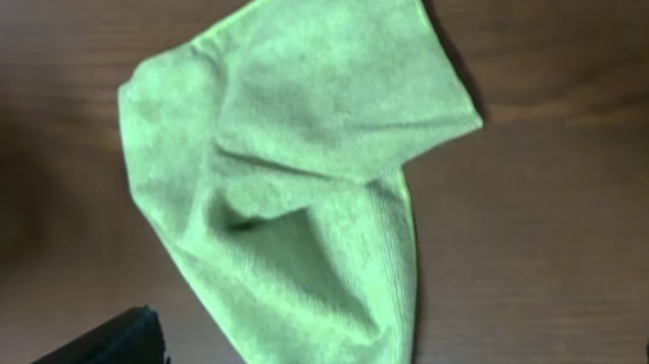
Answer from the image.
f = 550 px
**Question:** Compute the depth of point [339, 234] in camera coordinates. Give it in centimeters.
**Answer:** 33.2 centimeters or so.

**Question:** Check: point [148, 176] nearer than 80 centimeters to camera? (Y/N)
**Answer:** Y

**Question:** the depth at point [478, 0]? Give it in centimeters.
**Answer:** The camera is 33.4 centimeters from point [478, 0].

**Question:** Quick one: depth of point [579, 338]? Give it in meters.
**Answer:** About 0.282 meters from the camera.

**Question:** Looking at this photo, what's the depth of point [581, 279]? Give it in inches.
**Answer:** Around 11.3 inches.

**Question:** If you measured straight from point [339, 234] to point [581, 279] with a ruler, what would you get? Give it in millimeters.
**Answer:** About 141 millimeters apart.

